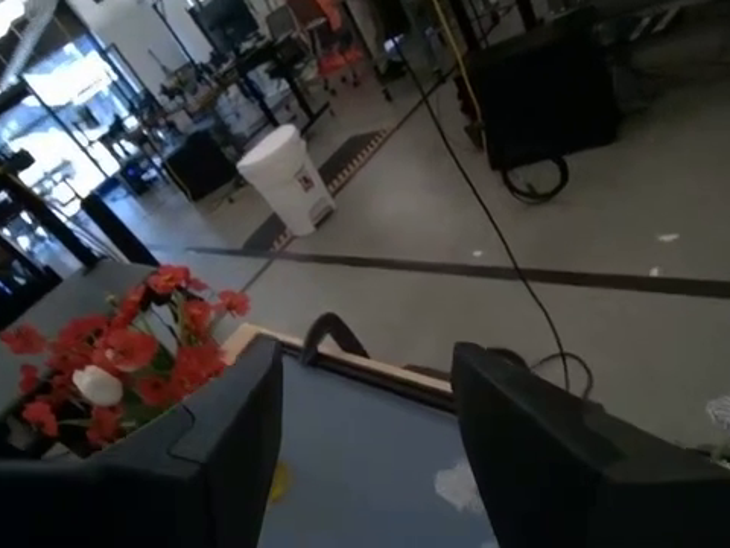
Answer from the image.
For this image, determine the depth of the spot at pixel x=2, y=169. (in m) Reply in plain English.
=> In camera coordinates, the spot at pixel x=2, y=169 has a depth of 1.132 meters.
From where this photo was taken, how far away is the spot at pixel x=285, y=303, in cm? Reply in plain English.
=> Along the camera's viewing axis, the spot at pixel x=285, y=303 is 273.0 centimeters out.
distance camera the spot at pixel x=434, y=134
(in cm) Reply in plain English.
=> Looking through the camera, the spot at pixel x=434, y=134 is about 346.9 centimeters away.
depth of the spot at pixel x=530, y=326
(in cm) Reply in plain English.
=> The spot at pixel x=530, y=326 lies at roughly 179.8 centimeters from the camera.
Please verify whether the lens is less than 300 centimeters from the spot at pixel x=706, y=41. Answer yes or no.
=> Yes.
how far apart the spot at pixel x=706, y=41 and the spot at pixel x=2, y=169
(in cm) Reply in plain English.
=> Straight-line distance, the spot at pixel x=706, y=41 to the spot at pixel x=2, y=169: 277.1 centimeters.
